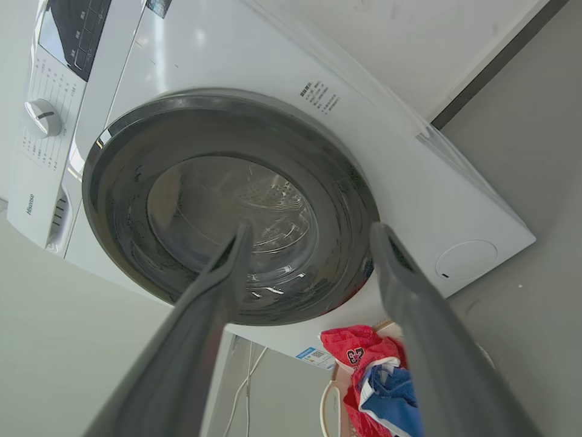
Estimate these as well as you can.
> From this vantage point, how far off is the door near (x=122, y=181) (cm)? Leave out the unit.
46.0
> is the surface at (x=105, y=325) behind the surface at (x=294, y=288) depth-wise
Yep.
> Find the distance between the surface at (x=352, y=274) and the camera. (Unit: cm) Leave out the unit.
51.6
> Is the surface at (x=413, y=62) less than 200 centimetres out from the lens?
Yep.
